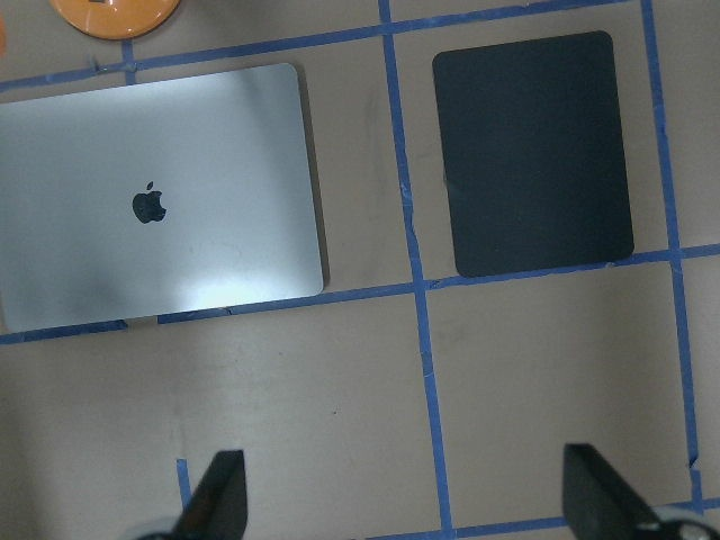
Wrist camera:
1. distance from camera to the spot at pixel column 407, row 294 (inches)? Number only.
19.0
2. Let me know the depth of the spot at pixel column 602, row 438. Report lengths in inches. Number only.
19.1
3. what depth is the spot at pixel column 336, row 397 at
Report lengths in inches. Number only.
19.2
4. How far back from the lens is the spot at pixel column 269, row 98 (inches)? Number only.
18.6
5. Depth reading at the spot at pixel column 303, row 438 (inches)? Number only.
19.4
